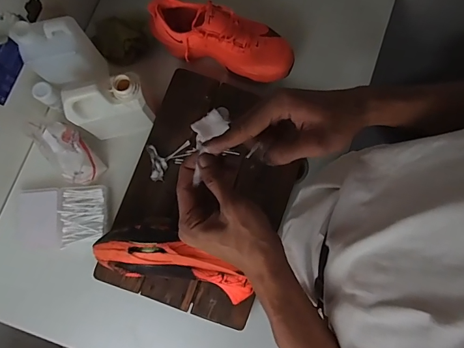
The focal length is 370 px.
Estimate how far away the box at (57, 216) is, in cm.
68.3
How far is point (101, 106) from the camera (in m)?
0.610
